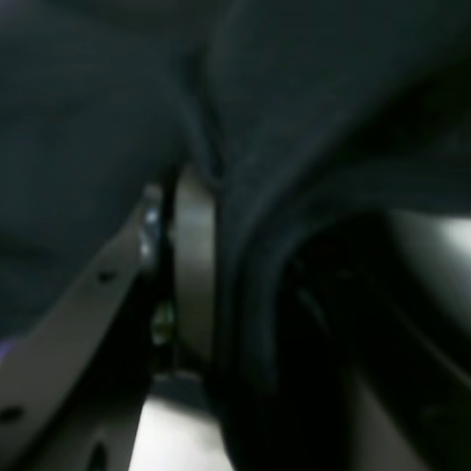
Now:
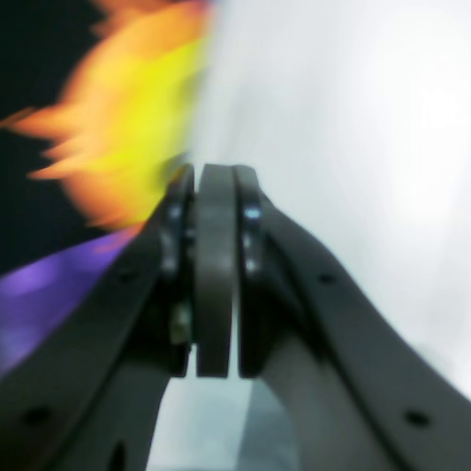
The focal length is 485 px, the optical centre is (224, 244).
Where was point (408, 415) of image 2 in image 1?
on the gripper
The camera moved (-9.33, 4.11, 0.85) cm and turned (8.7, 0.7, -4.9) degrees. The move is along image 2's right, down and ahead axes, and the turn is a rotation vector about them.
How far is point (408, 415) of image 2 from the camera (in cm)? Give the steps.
Same point in image 1: it moves with the camera, so can't triangulate
Estimated depth ≈ 5.8 cm
